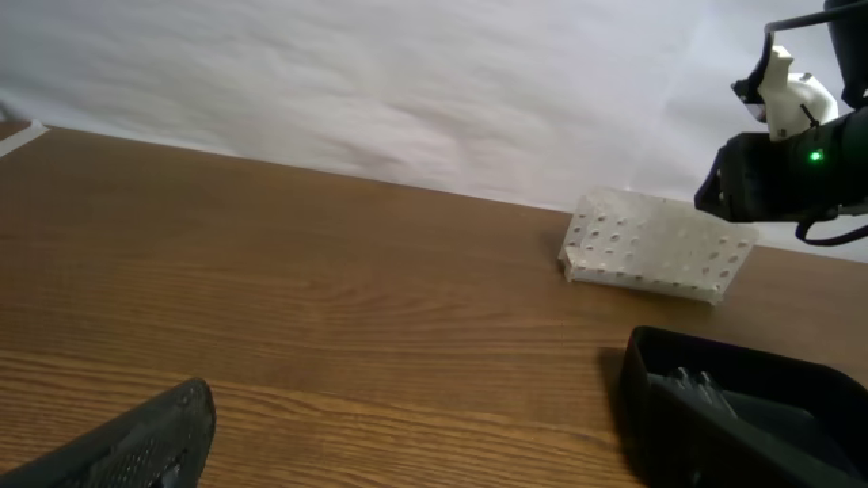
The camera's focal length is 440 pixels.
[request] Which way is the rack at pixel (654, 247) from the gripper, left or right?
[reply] Right
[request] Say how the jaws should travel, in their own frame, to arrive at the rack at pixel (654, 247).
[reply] Right 8.7 inches, down 5.3 inches, forward 14.1 inches
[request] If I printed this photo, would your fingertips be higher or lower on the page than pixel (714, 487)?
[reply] Higher
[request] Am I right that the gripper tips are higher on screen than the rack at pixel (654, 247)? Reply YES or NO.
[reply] NO
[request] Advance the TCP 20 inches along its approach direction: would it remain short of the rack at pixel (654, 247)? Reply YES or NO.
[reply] NO
